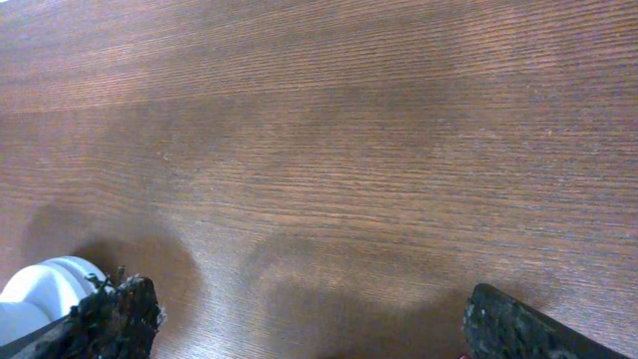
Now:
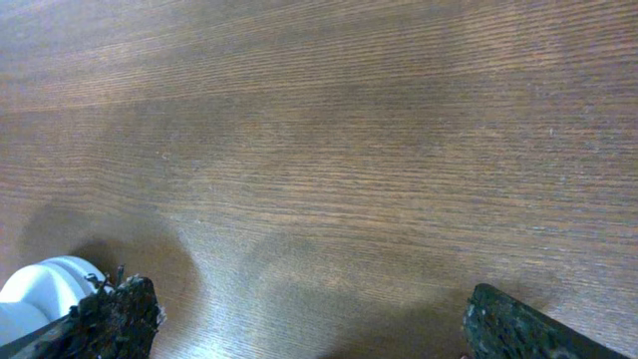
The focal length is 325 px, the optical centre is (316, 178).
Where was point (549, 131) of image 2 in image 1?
[548, 132]
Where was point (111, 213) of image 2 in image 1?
[112, 214]
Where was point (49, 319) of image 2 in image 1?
[50, 319]
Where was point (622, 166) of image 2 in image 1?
[620, 167]
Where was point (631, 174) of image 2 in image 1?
[629, 175]
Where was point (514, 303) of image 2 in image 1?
on the gripper
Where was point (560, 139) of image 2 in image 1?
[559, 140]
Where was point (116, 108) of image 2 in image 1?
[118, 109]
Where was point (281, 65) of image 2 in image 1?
[283, 67]
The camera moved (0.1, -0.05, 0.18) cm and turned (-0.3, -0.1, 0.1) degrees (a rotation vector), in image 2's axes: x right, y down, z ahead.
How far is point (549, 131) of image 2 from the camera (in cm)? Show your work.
Same point in image 1: (548, 132)
Lens distortion: small
Without the rotation = (548, 132) rotated by (0.3, 0.1, -0.1) degrees = (549, 130)
Parallax in y = 130 - 131 = -1 px, too small to triangulate
Depth ≈ 17.3 cm
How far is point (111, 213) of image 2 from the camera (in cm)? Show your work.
Same point in image 1: (112, 214)
Lens distortion: small
Without the rotation = (112, 214) rotated by (0.3, 0.1, -0.1) degrees = (113, 213)
Parallax in x = 113 - 111 = 2 px, too small to triangulate
Depth ≈ 30.4 cm
